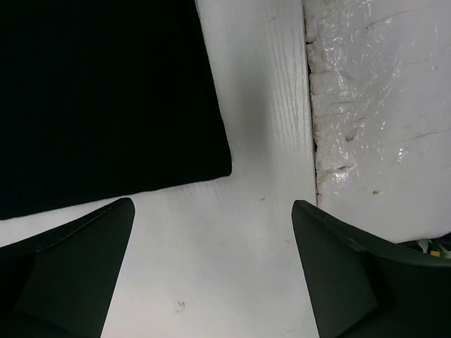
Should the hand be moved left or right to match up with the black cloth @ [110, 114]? Left
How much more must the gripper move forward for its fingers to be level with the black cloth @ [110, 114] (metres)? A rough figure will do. 0.07 m
